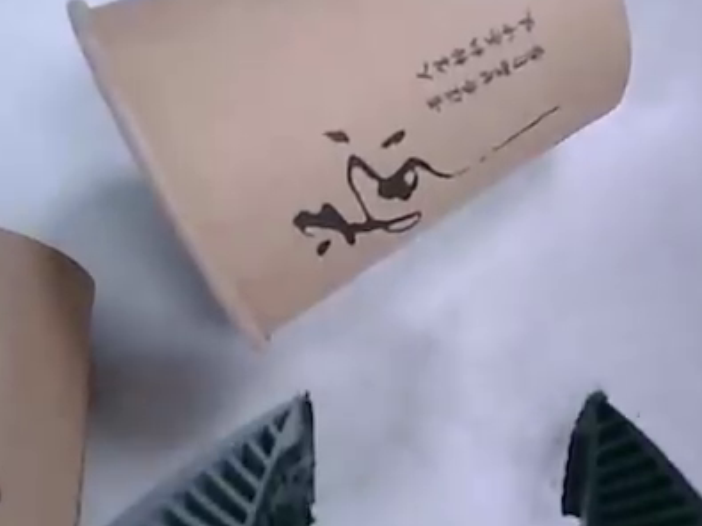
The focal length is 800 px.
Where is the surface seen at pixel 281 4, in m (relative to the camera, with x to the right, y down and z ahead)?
(-0.011, -0.040, 0.124)

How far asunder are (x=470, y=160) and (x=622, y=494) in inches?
2.37

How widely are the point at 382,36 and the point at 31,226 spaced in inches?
4.72

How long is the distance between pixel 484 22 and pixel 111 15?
2.28 inches

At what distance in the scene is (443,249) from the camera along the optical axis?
17.7 cm

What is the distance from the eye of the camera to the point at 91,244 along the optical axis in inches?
7.84

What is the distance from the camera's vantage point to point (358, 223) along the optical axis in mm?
131

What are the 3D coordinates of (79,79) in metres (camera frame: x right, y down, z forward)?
(-0.072, -0.048, 0.213)

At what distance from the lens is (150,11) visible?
0.12 meters

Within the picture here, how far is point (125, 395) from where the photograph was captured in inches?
7.35

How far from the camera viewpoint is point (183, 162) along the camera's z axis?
11.7 cm

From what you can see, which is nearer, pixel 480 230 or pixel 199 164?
pixel 199 164

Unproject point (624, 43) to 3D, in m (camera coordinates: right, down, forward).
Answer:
(0.048, -0.038, 0.142)

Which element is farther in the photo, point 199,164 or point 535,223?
point 535,223

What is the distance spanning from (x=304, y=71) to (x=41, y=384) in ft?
0.23

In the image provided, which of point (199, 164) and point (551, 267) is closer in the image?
point (199, 164)

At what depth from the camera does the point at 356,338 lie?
177mm

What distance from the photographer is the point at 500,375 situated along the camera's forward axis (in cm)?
16.7

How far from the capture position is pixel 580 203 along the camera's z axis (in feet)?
0.56

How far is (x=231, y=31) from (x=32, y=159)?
110 millimetres

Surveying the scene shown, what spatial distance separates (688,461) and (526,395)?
33 mm
